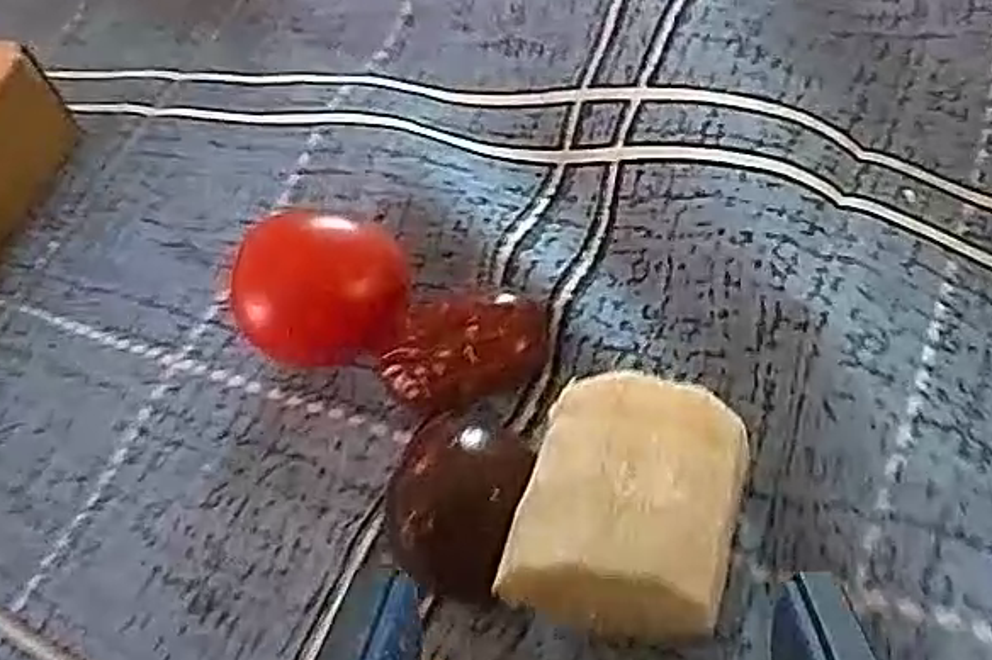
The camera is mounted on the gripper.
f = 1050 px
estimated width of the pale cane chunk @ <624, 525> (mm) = 30
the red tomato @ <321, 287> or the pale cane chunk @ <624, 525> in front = pale cane chunk
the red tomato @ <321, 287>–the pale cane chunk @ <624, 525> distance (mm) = 82
